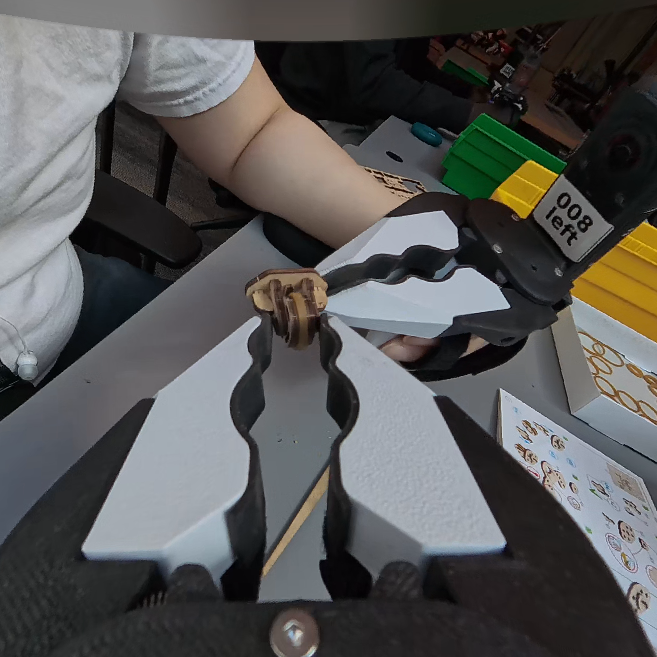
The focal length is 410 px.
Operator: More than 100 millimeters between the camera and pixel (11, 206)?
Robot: Yes
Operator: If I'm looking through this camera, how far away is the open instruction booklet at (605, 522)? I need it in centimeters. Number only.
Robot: 29.6
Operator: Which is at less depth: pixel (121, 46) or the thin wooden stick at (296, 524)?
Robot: thin wooden stick at (296, 524)
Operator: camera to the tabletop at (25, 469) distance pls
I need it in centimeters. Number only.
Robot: 17.3
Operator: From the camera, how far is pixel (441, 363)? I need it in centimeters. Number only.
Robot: 21.7
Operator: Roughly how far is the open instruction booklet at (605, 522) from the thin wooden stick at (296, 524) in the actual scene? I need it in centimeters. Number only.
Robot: 23.2
